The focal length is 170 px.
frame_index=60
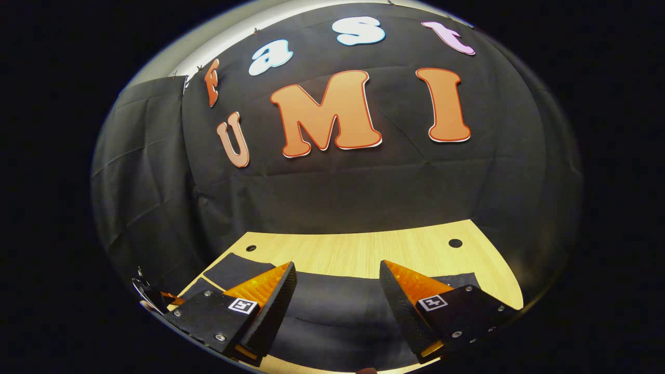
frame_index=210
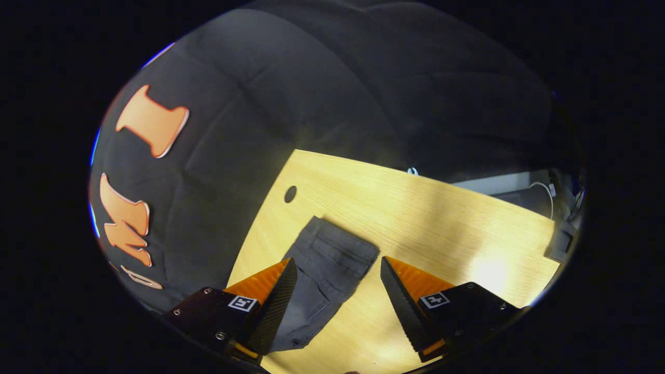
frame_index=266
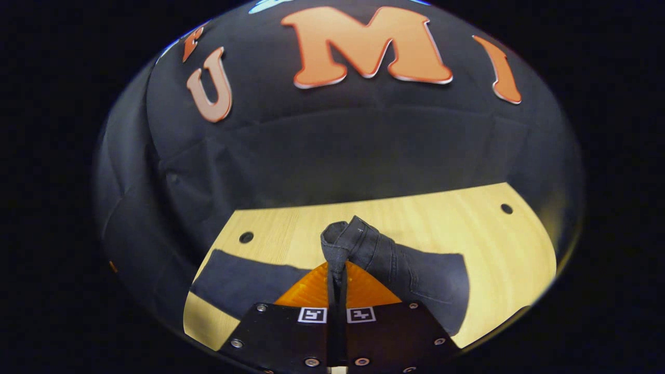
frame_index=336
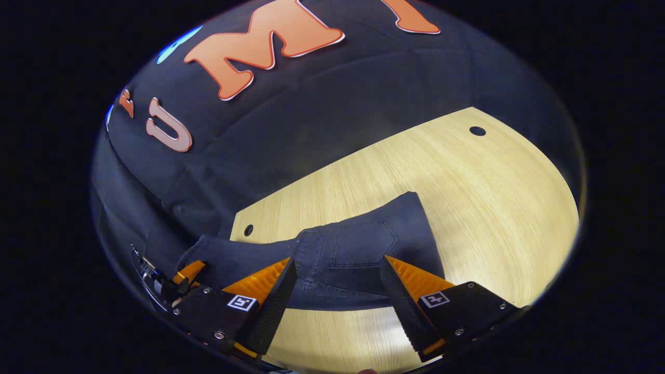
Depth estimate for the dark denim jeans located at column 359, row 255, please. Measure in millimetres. 254
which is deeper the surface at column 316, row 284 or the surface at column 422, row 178 surface at column 422, row 178
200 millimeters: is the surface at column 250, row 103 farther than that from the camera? Yes.
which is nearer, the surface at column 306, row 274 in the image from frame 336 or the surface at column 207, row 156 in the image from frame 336 surface at column 306, row 274 in the image from frame 336
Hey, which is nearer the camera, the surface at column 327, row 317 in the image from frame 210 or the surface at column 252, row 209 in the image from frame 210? surface at column 327, row 317 in the image from frame 210
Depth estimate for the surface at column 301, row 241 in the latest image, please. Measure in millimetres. 349
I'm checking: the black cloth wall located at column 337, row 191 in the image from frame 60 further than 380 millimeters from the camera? Yes.
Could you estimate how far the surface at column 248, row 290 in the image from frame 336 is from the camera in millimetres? 85
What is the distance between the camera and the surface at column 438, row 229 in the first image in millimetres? 584
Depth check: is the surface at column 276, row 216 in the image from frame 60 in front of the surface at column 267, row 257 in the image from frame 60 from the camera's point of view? No.
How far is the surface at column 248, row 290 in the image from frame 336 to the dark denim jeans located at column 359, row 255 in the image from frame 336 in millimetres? 202
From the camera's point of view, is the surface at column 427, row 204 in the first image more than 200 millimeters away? Yes.
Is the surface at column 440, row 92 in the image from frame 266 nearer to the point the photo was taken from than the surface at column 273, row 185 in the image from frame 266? Yes.
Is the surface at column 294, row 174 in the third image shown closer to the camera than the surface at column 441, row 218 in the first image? Yes.
